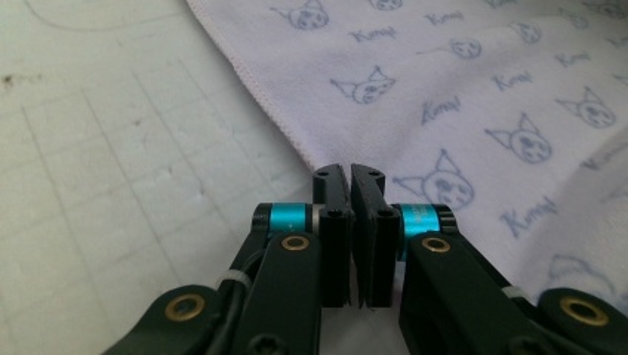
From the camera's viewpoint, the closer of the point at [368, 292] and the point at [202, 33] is the point at [368, 292].
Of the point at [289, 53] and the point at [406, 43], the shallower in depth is the point at [289, 53].
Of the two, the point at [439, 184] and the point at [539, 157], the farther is the point at [539, 157].
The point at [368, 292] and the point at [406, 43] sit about 14.2 cm from each other.
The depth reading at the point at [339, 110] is 13.0 cm.
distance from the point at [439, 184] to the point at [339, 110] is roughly 4.8 cm
